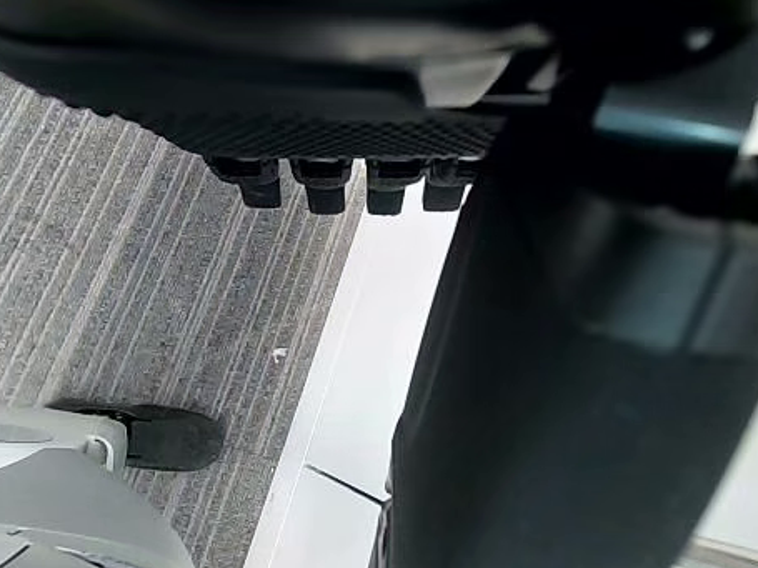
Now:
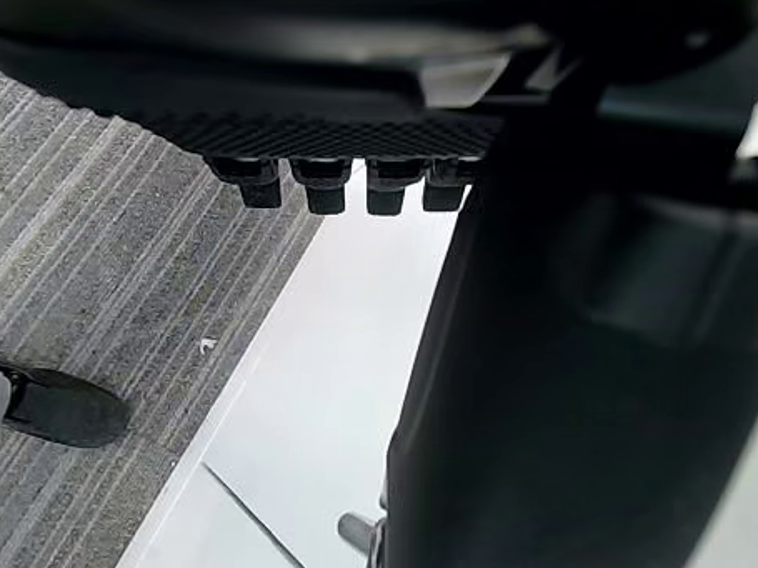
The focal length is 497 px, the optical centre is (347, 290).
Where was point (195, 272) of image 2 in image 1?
[255, 287]
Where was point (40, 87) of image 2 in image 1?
on the gripper
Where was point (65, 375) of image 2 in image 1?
[160, 407]
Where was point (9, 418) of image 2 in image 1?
[122, 456]
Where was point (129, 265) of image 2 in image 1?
[194, 293]
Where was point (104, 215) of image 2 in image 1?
[161, 250]
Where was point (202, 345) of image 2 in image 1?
[275, 355]
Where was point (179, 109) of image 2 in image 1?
on the gripper
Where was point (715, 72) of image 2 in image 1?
on the gripper
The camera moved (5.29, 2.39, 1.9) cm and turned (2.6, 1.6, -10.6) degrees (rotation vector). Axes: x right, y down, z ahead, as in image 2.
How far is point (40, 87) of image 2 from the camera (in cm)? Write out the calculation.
In image 1: it moves with the camera, so can't triangulate
Depth ~ 5.8 cm
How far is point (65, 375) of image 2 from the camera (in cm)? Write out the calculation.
In image 1: (160, 407)
Lens distortion: small
Without the rotation = (160, 407) rotated by (-2.6, -1.6, 10.6) degrees = (121, 394)
Parallax in x = 121 - 65 = 56 px
Pixels from centre = 121 - 347 = -226 px
Depth = (focal length * move right - pixels from centre * move ahead) / parallax = (497 * 5.29 - (-226) * 1.9) / 56 = (2629.13 - (-429.4)) / 56 = 3058.53 / 56 = 54.6 cm
